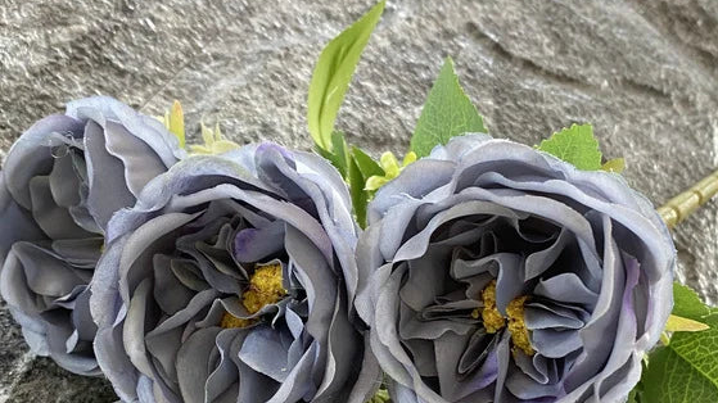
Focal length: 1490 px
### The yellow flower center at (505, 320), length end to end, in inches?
0.7

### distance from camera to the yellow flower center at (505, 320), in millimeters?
336

